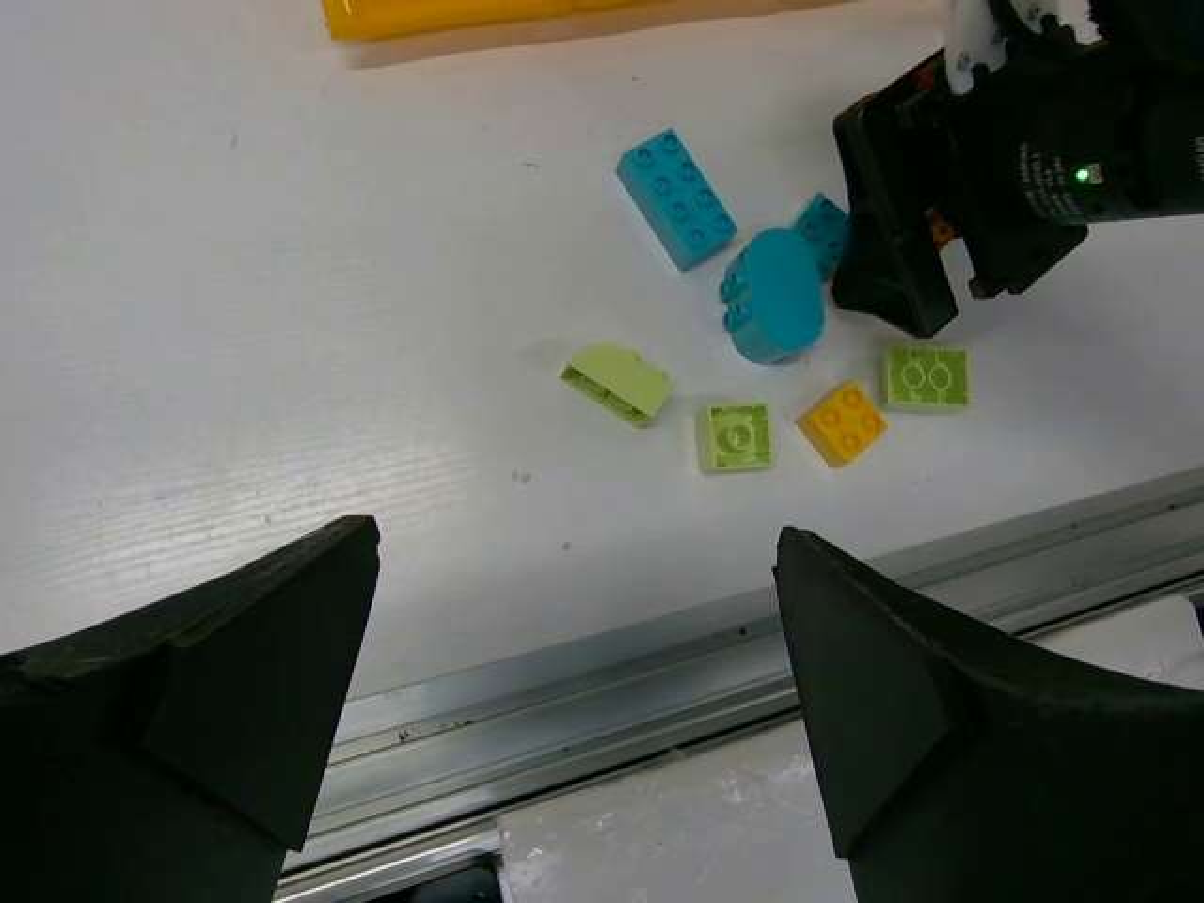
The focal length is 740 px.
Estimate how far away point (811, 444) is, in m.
0.390
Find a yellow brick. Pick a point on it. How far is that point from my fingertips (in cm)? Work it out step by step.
Where the fingertips would meet: pixel (571, 541), depth ≈ 14.9 cm
Yellow brick: pixel (841, 424), depth ≈ 37.5 cm
Forward = object depth − fingertip depth = 37.5 − 14.9 = 22.6 cm
Right of the fingertips ≈ 12.8 cm
Down from the fingertips ≈ -3.4 cm
Total distance = √(forward² + right² + down²) = √(22.6² + 12.8² + (-3.4)²) = 26.2 cm
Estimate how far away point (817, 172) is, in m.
0.407
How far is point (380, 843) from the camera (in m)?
0.341
